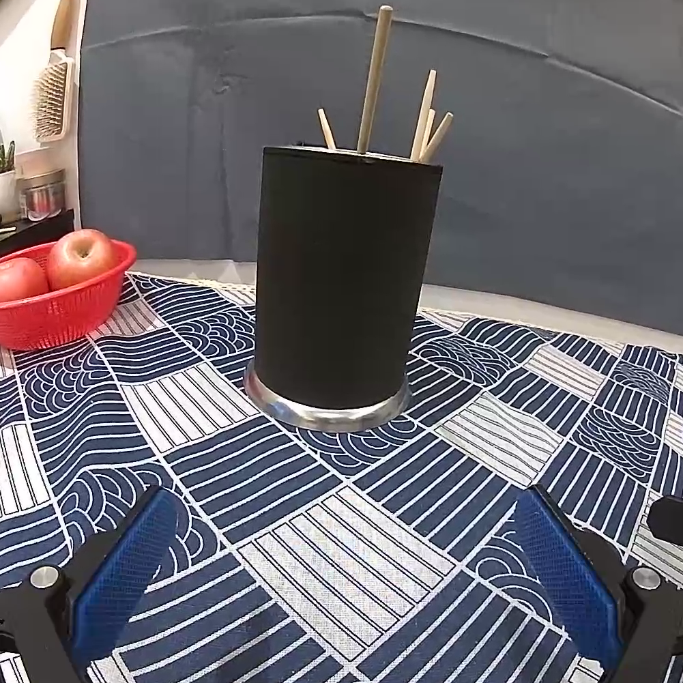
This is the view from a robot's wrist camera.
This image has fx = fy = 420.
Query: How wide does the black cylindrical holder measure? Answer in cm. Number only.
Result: 9.7
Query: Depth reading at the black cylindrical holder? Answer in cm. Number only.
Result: 21.6
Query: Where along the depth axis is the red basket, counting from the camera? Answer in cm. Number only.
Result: 26.3
